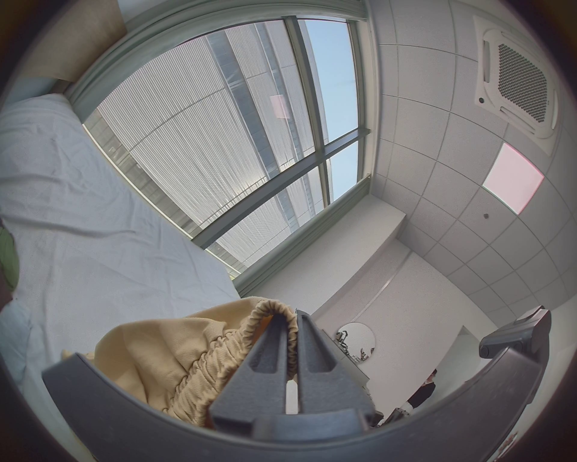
Judging by eye, the point at (414, 332) is 5.9 ft from the camera.
The Euclidean distance from the point at (338, 223) to the point at (409, 335) measures 7.3 ft.
The distance between the lens and the point at (357, 296) is 7.9 ft.
From the lens, the point at (431, 233) is about 6.4 ft away.
Of the point at (189, 175) and the point at (338, 223), nearest the camera position is the point at (189, 175).
The camera is separated from the point at (409, 335) by 5.9 ft.
In camera coordinates, the point at (233, 122) has a depth of 3.3 ft.
